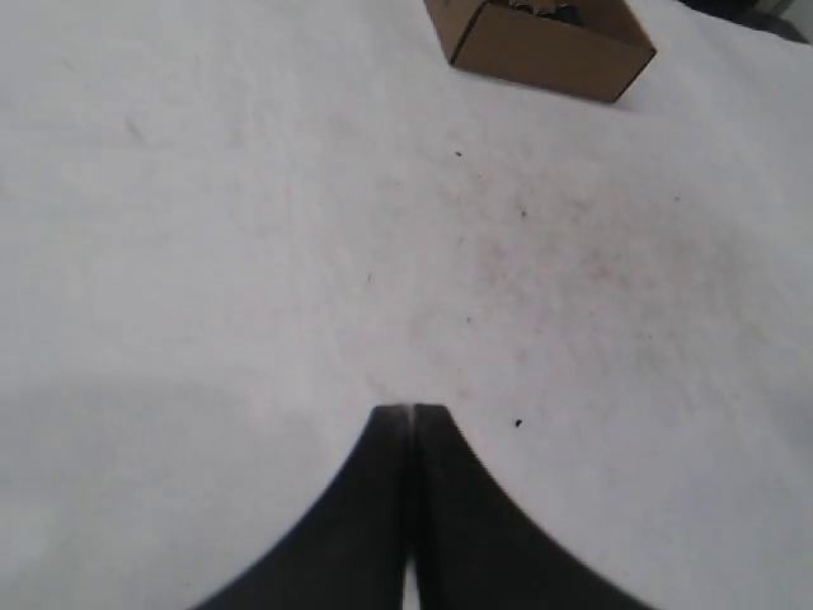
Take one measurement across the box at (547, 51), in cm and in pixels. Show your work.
Actual size ≈ 16.2 cm
Opposite edges: (442, 51), (656, 51)
Size in pixels = 656 - 442 = 214 px
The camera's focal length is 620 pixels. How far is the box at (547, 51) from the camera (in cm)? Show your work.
Depth = focal length · actual size / size in pixels = 620 · 16.2 / 214 = 46.9 cm
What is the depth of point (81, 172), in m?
0.270
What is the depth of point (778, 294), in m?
0.432
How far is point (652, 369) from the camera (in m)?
0.339
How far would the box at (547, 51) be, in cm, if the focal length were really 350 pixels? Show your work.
Depth = focal length · actual size / size in pixels = 350 · 16.2 / 214 = 26.5 cm
